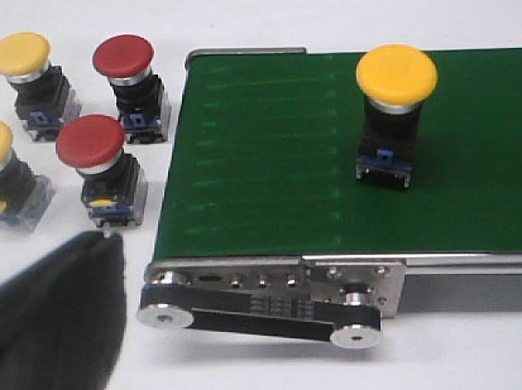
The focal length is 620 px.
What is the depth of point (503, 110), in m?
0.372
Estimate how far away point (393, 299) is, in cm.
33.8
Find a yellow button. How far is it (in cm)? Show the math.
Pixel: (397, 76)
Edges: (357, 75), (436, 75)
Size in the image = 436 - 357 = 79 px
Physical size ≈ 3.8 cm
Depth = focal length · physical size / size in the image = 620 · 3.8 / 79 = 29.8 cm
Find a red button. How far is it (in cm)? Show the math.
Pixel: (121, 57)
Edges: (94, 56), (153, 56)
Size in the image = 153 - 94 = 59 px
Physical size ≈ 3.7 cm
Depth = focal length · physical size / size in the image = 620 · 3.7 / 59 = 38.9 cm
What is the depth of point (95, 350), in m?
0.090
